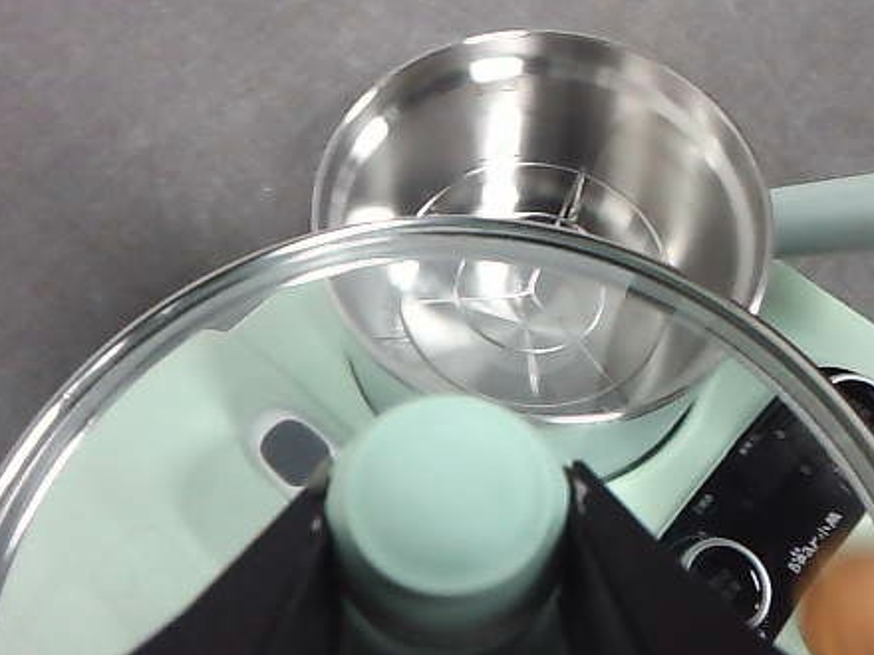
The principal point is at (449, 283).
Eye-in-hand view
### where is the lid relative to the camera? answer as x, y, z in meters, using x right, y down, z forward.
[-0.040, 0.021, 0.175]

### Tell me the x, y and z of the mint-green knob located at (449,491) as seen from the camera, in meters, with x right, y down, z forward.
[0.000, 0.025, 0.108]

